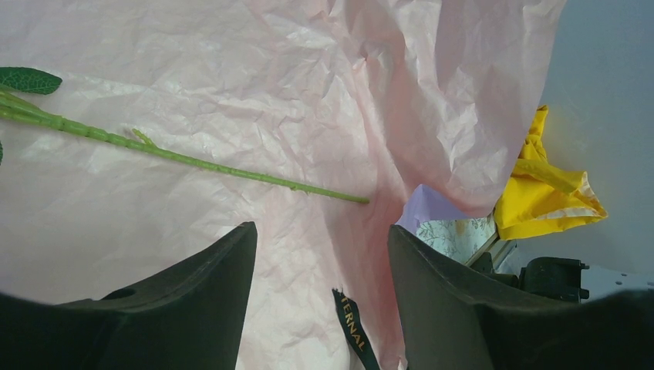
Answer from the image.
How far does the camera sit from the spot at pixel (571, 103) in cm? About 65.0 centimetres.
Of the spot at pixel (505, 53) and the spot at pixel (221, 285), which sits deeper in the scene? The spot at pixel (505, 53) lies farther out.
From the camera's point of view, which is nearer: the spot at pixel (88, 260) or the spot at pixel (618, 166)? The spot at pixel (88, 260), it seems.
I'd like the distance from the camera to the spot at pixel (417, 279). Answer in cm. Maybe 10.2 centimetres.
